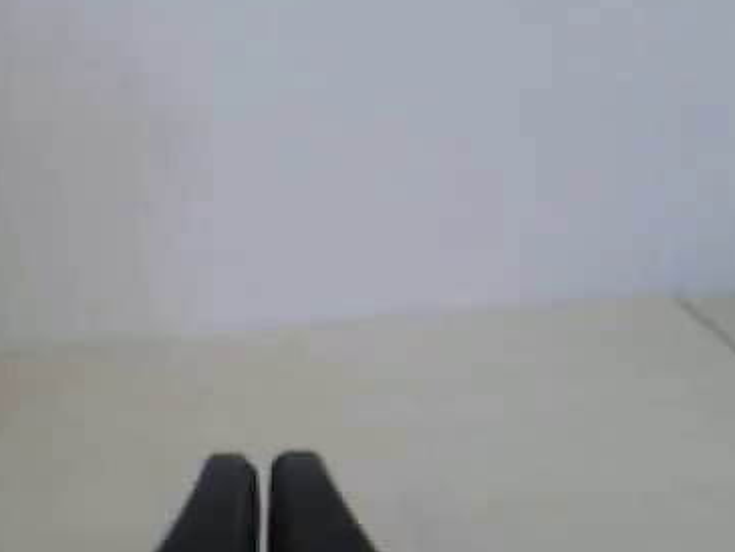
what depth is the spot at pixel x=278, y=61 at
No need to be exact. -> approximately 63 centimetres
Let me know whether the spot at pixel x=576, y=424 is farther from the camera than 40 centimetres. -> yes
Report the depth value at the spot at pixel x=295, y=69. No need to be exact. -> approximately 63 centimetres
